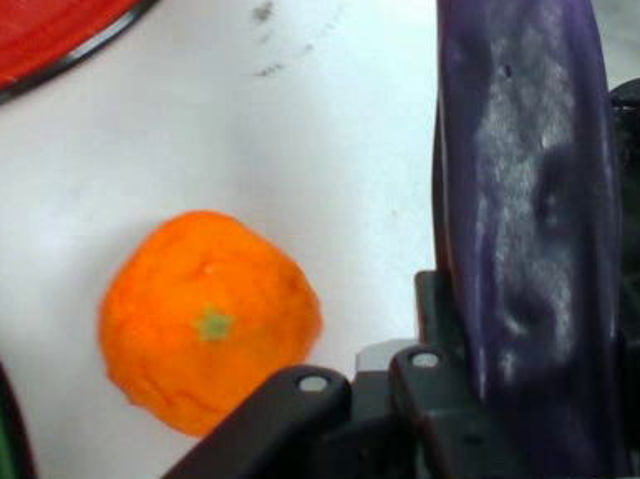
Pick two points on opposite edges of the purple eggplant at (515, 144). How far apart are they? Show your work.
Actual size ≈ 2.9 cm
Edge pixels: (440, 149), (612, 138)
Size in the image = √((612 − 440)² + (149 − 138)²) = 172 px
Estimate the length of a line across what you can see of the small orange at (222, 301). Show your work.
Actual size ≈ 5.4 cm
Edge pixels: (128, 396), (275, 248)
Size in the image = √((275 − 128)² + (396 − 248)²) = 209 px
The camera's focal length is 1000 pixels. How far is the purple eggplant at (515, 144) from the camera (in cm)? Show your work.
Depth = focal length × actual size / size in the image = 1000 × 2.9 / 172 = 16.9 cm
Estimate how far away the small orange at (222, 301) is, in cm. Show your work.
Depth = focal length × actual size / size in the image = 1000 × 5.4 / 209 = 25.8 cm
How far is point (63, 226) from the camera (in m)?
0.297
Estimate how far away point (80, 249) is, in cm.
29.6
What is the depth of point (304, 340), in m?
0.265
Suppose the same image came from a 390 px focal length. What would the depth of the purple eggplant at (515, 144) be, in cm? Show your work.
Depth = focal length × actual size / size in the image = 390 × 2.9 / 172 = 6.6 cm
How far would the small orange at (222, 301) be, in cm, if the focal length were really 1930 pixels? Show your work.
Depth = focal length × actual size / size in the image = 1930 × 5.4 / 209 = 49.9 cm
